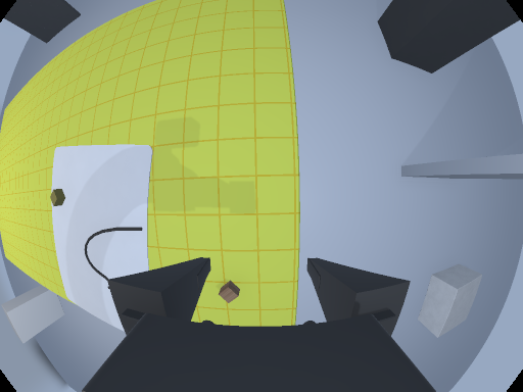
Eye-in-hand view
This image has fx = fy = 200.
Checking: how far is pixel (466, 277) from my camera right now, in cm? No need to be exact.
72
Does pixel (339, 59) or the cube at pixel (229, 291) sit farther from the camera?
pixel (339, 59)
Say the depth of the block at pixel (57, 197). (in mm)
246
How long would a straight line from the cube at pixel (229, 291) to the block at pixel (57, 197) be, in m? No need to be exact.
0.40
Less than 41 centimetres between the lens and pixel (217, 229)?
Yes.
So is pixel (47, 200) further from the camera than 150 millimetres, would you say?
Yes.
